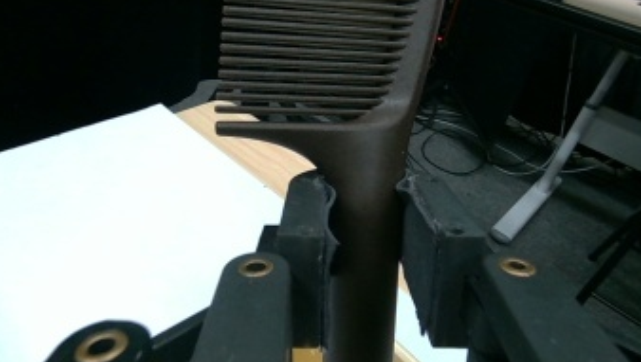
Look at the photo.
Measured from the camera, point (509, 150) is 1754 mm away.
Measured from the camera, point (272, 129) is 94 mm away.
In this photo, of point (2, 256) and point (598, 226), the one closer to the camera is point (2, 256).
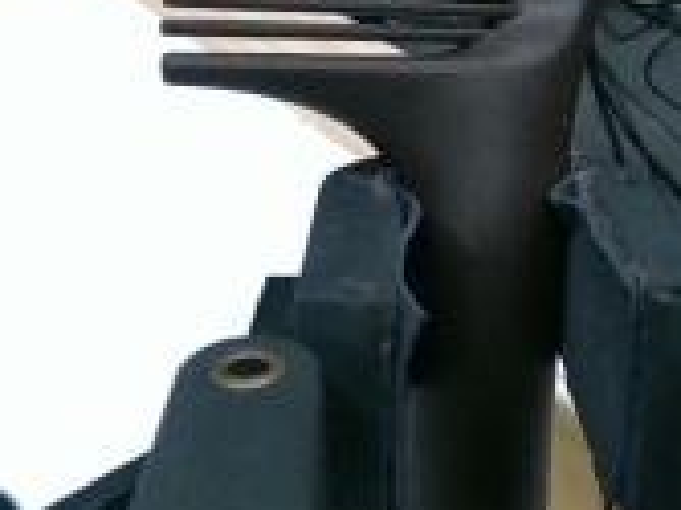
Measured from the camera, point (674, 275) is 76 mm away.
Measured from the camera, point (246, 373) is 74 mm away.
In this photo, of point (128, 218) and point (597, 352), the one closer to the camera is point (597, 352).
